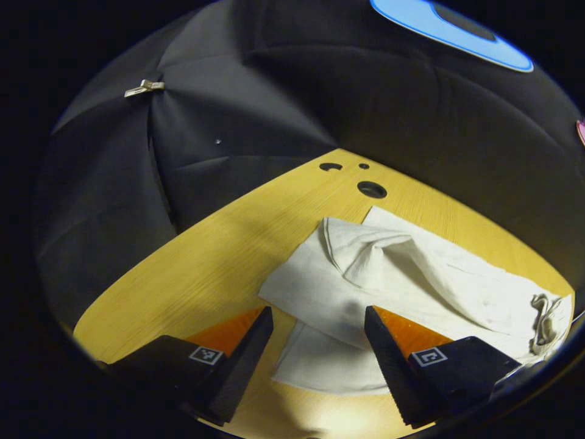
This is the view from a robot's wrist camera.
Input: Which is closer: the spot at [356, 283], the spot at [442, 117]?
Output: spot at [356, 283]
Input: Looking at this photo, what's the depth of the spot at [294, 317]? Use cm. Number only.
Output: 15.0
Input: How far is the spot at [440, 255] from me, looking through this camera? Use cm. Number only.
Output: 19.7
Input: distance camera the spot at [257, 220]
Use cm. Number only.
Output: 24.0
